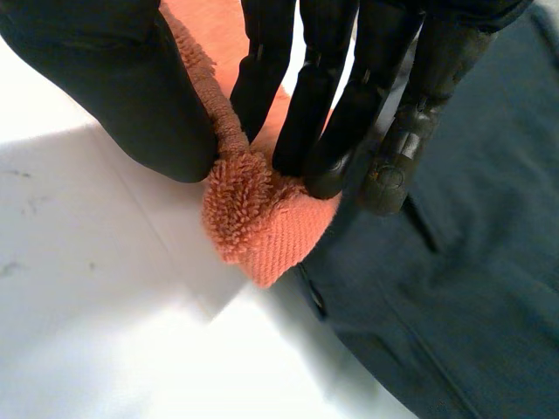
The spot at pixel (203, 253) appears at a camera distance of 0.164 meters.
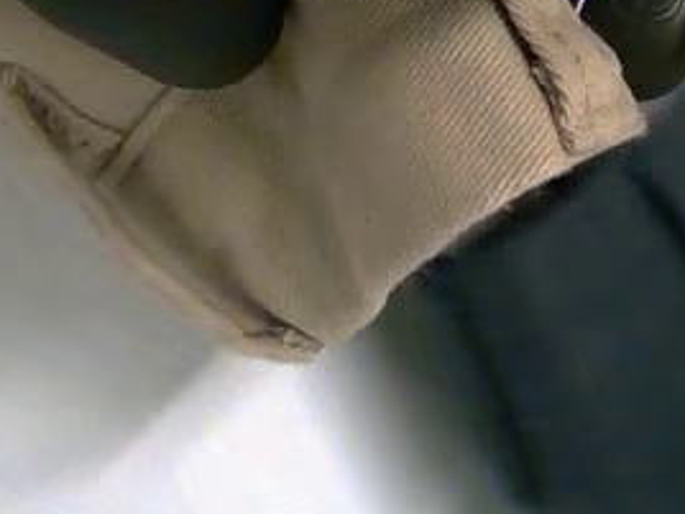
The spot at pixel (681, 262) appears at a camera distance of 0.201 meters.
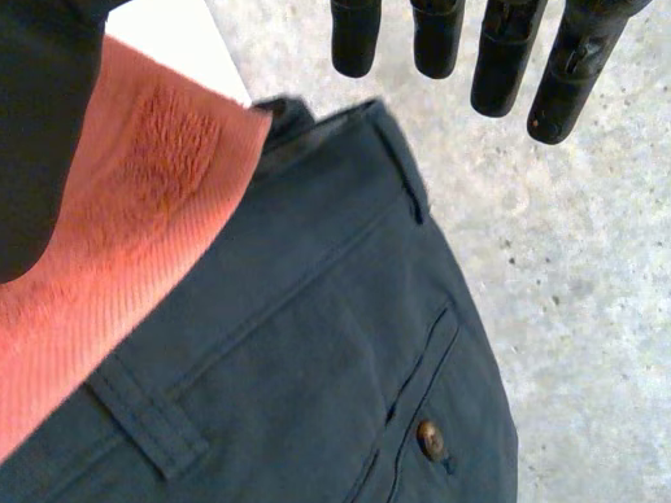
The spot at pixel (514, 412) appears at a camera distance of 0.682 meters.
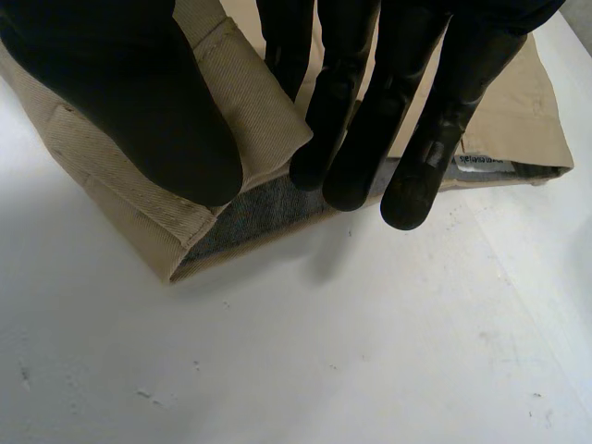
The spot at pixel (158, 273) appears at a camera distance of 0.119 meters.
